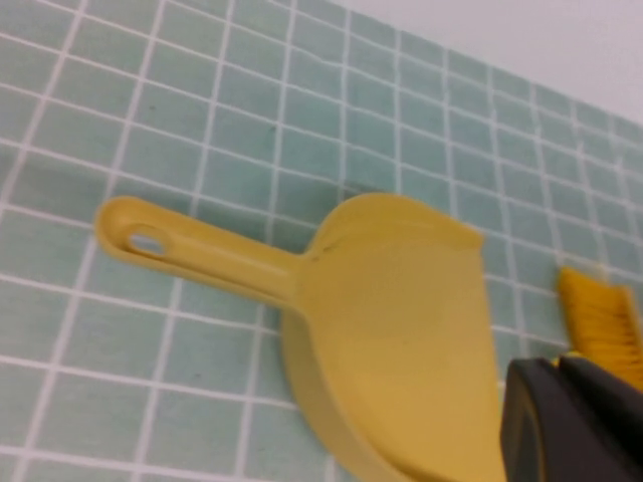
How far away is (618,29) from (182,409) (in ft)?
1.744

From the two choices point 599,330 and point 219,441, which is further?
point 599,330

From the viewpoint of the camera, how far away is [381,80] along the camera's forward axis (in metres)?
0.537

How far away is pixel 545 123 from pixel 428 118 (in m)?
0.145

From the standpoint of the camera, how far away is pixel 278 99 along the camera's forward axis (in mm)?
474

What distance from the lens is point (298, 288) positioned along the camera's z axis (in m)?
0.329

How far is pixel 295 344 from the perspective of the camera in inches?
13.27

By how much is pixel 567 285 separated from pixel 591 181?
14.9cm

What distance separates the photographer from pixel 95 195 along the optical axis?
36.9 cm

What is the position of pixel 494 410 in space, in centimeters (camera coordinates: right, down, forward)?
(11.7, 10.7, 40.6)

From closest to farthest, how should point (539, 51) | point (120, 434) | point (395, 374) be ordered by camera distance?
point (120, 434) → point (395, 374) → point (539, 51)

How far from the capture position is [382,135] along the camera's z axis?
1.649 feet

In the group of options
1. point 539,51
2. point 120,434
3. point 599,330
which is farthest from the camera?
point 539,51

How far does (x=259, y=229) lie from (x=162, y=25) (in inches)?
7.27

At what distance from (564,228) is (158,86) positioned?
36.0 cm

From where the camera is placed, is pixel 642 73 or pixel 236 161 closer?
pixel 236 161

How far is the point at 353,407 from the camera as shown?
35.9cm

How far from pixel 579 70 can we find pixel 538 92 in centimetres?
4.6

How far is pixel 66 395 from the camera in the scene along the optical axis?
12.06 inches

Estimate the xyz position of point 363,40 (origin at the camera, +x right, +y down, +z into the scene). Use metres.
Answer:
(0.041, -0.191, 0.555)

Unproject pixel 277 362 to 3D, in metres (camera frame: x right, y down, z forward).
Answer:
(-0.024, 0.067, 0.362)

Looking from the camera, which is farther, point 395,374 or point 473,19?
point 473,19

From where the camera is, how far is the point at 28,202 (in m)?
0.349
